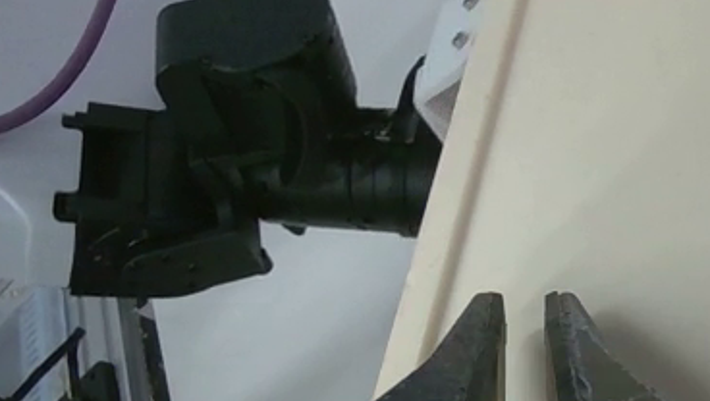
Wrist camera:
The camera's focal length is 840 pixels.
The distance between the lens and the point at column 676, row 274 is 14cm.
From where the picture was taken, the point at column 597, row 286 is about 15cm away.
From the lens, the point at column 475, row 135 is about 18cm away.
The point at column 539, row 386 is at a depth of 15cm.
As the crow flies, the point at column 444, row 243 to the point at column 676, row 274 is 5cm.
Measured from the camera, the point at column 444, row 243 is 17cm away.
